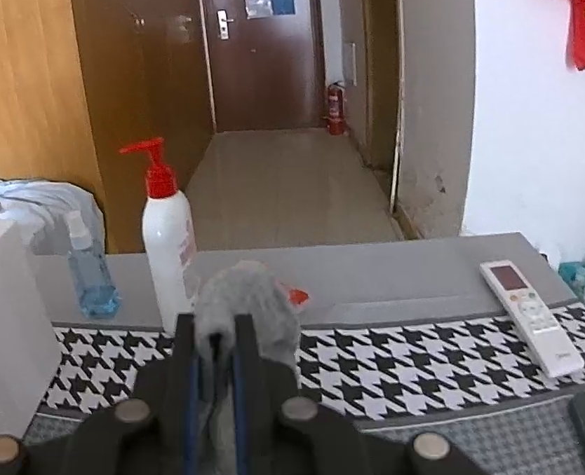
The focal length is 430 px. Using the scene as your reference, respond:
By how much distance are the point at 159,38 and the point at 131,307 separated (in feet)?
6.911

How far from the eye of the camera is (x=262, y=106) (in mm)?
3764

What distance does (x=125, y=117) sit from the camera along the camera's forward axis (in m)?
1.653

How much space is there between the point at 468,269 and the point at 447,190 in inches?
43.08

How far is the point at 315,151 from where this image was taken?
10.707ft

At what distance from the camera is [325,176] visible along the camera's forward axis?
281.8 centimetres

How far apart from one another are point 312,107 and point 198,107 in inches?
43.02

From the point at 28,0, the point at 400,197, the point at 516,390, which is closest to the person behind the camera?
the point at 516,390

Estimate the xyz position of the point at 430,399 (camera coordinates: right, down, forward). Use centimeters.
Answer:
(12.6, 14.1, 34.7)

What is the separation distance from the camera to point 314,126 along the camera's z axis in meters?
3.877

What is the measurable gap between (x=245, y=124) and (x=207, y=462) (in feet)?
12.830

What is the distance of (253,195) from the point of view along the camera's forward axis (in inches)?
102.59

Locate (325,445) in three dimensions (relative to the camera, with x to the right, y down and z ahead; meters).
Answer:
(0.007, 0.036, 0.068)

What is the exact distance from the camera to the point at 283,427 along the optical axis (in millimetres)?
74

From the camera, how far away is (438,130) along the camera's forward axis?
5.198 ft

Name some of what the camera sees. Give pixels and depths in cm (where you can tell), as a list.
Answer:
- houndstooth mat (424, 370): 37.9 cm
- grey cloth (248, 307)

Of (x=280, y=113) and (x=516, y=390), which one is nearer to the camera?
(x=516, y=390)

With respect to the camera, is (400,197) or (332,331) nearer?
(332,331)
